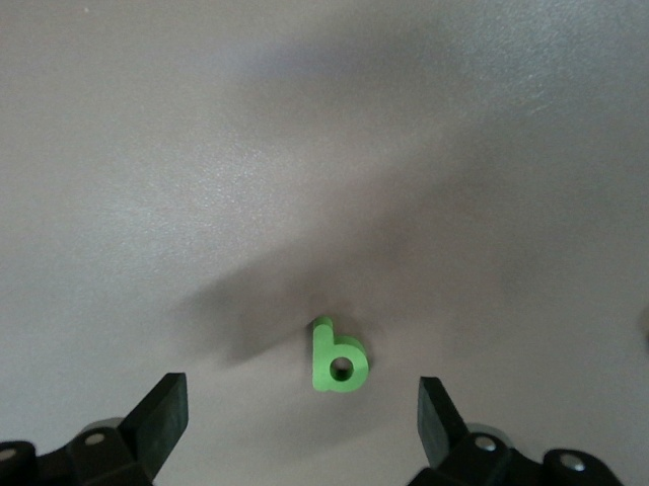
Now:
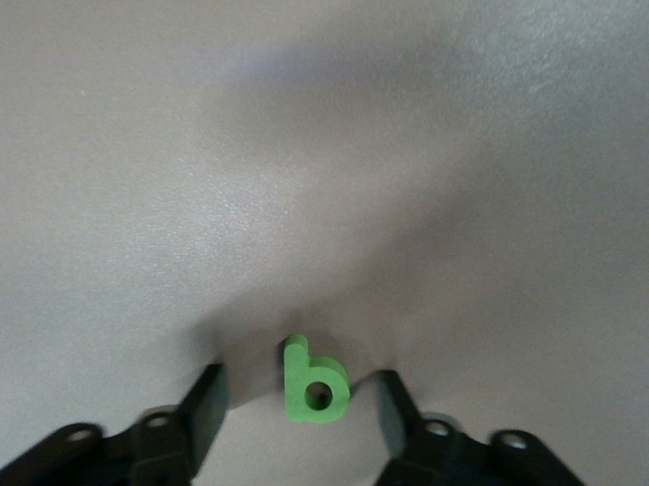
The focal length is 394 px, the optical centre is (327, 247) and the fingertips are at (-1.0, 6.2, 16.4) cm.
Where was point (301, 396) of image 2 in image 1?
[327, 369]
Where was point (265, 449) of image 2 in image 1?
[291, 411]
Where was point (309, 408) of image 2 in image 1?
[333, 379]
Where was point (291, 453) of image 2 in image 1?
[315, 417]
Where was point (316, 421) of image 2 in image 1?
[339, 390]
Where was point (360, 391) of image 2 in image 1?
[378, 363]
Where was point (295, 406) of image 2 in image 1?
[321, 378]
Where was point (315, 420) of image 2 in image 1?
[339, 389]
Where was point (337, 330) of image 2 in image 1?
[354, 306]
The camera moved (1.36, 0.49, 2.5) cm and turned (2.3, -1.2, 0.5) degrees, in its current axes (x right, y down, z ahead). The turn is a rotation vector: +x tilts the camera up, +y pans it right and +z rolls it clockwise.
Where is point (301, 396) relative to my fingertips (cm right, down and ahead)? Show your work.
In image 1: (327, 369)
Lens distortion: small
Without the rotation = (327, 369) rotated by (-2.3, 1.2, -0.5) degrees = (336, 387)
Disparity in x = 336 − 301 = 35 px
Pixels from centre = 336 − 327 = 9 px
Depth = (focal length × move right − pixels from centre × move ahead) / disparity = (394 × 1.36 − 9 × 2.5) / 35 = (535.84 − 22.5) / 35 = 513.34 / 35 = 14.7 cm
Right of the camera = (x − centre x) × depth / focal length = (301 − 327) × 14.7 / 394 = -1.0 cm
Down from the camera = (y − centre y) × depth / focal length = (396 − 247) × 14.7 / 394 = 5.6 cm
From the fingertips = (right, down, depth) − fingertips = (-1.0, 5.6, 14.7) − (-1.0, 6.2, 16.4) = (0.0, -0.6, -1.7) cm
Is that point where the fingertips would close? yes
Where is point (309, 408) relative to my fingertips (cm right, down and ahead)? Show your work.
In image 1: (333, 379)
Lens distortion: small
Without the rotation = (333, 379) rotated by (-2.3, 1.2, -0.5) degrees = (343, 397)
Disparity in x = 343 − 309 = 34 px
Pixels from centre = 343 − 327 = 16 px
Depth = (focal length × move right − pixels from centre × move ahead) / disparity = (394 × 1.36 − 16 × 2.5) / 34 = (535.84 − 40) / 34 = 495.84 / 34 = 14.6 cm
Right of the camera = (x − centre x) × depth / focal length = (309 − 327) × 14.6 / 394 = -0.7 cm
Down from the camera = (y − centre y) × depth / focal length = (408 − 247) × 14.6 / 394 = 6.0 cm
From the fingertips = (right, down, depth) − fingertips = (-0.7, 6.0, 14.6) − (-1.0, 6.2, 16.4) = (0.3, -0.2, -1.8) cm
Is that point where the fingertips would close? yes
